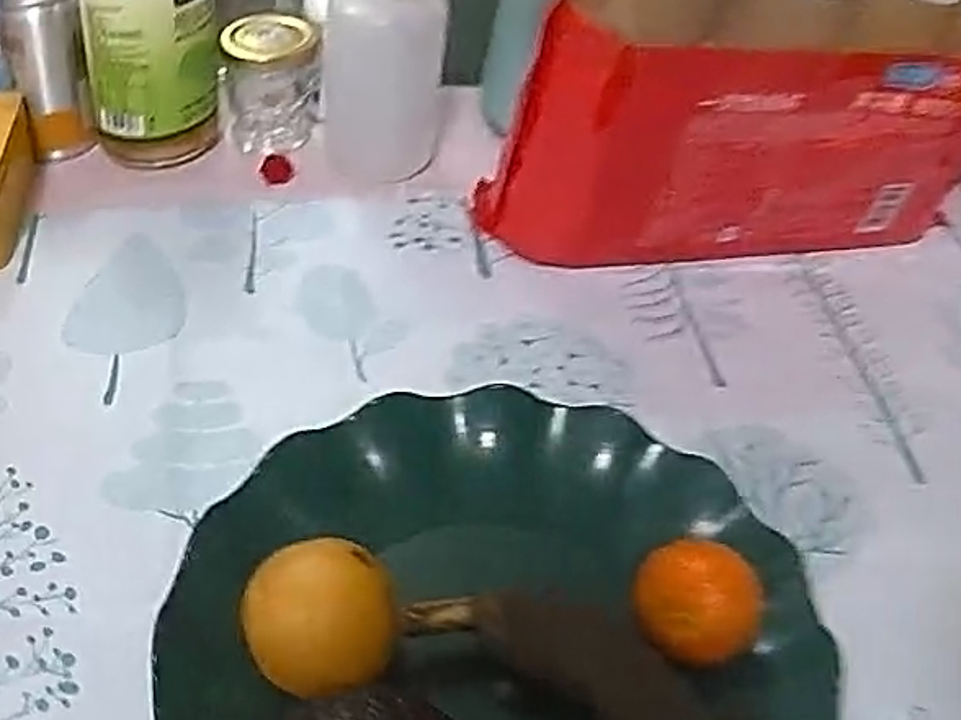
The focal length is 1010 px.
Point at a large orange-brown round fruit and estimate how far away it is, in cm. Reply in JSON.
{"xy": [322, 619], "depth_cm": 31.3}
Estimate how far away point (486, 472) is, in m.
0.395
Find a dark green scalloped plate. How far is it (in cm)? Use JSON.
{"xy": [494, 485], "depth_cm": 39.5}
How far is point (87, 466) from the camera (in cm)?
39.1
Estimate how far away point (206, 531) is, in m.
0.352
